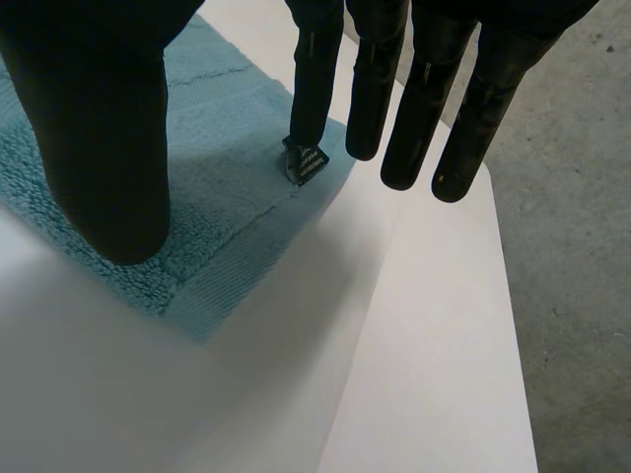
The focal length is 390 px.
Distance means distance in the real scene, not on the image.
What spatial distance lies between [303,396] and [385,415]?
0.044 m

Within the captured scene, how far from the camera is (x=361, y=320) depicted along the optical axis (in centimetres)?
19.4

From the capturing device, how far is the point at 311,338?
6.64 inches

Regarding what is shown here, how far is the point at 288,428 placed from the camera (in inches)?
5.52

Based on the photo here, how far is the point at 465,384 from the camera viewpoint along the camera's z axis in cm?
21.9

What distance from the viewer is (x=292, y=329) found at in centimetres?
16.5

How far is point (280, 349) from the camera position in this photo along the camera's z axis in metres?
0.155

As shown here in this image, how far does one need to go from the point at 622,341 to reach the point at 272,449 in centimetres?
83.2

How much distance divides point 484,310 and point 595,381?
695 mm

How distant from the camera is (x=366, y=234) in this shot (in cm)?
24.6

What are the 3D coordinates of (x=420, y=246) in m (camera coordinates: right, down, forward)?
(0.079, 0.010, 0.283)

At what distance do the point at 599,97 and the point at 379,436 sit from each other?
1.977ft

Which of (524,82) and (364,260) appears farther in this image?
(524,82)

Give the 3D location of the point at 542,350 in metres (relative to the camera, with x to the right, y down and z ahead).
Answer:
(0.465, 0.236, 0.775)

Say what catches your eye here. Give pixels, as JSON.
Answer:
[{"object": "small black label", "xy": [307, 163]}]

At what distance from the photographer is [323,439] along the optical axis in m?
0.146

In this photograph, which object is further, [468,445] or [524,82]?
[524,82]

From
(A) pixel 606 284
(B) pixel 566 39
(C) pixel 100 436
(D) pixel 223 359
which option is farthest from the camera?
(A) pixel 606 284
